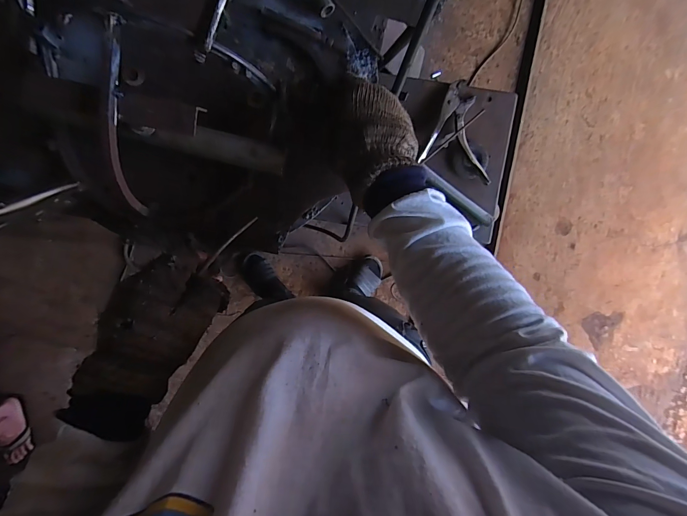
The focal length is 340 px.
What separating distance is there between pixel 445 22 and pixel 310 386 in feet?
4.782

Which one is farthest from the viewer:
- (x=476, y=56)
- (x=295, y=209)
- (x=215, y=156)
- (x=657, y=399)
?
(x=657, y=399)

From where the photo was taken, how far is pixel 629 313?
153.6cm

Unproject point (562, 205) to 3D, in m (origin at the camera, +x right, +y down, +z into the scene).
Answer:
(0.866, -0.209, 1.360)

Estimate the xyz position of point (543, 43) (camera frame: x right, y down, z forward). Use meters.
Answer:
(0.747, -0.800, 1.285)

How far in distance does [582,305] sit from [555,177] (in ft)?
1.788

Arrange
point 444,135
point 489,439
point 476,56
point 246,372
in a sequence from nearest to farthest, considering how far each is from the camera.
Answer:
point 489,439, point 246,372, point 444,135, point 476,56

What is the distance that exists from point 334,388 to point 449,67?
4.473ft

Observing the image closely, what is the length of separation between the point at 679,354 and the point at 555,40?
5.108 feet

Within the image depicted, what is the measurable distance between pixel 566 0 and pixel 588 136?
51.7 centimetres

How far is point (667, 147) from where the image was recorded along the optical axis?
1490 millimetres

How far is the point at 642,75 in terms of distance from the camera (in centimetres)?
141.9

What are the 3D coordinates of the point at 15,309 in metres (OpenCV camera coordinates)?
(-1.220, 0.191, 1.280)

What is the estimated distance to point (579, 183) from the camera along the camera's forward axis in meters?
1.365

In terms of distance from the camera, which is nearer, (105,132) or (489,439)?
(489,439)

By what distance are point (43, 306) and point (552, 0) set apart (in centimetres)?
224.8

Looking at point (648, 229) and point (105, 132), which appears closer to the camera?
point (105, 132)

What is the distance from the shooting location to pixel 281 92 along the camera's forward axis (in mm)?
385

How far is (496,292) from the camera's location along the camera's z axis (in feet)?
0.936

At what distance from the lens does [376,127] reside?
1.101ft

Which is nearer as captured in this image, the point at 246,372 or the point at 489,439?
the point at 489,439

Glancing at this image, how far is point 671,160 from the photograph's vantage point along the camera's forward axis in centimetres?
149.5

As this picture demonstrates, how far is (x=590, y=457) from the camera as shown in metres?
0.184
